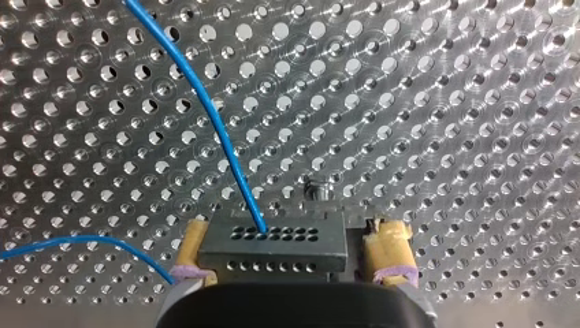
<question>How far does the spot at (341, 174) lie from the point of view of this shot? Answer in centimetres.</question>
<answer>26.4 centimetres.</answer>
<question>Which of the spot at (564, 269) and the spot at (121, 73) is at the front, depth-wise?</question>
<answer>The spot at (121, 73).</answer>
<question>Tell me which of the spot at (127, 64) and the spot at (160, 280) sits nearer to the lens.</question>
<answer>The spot at (127, 64).</answer>
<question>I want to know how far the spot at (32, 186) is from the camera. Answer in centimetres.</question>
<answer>27.5 centimetres.</answer>
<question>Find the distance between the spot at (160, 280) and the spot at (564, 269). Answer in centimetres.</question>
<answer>29.1 centimetres.</answer>
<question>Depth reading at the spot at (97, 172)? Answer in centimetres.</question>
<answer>26.8 centimetres.</answer>
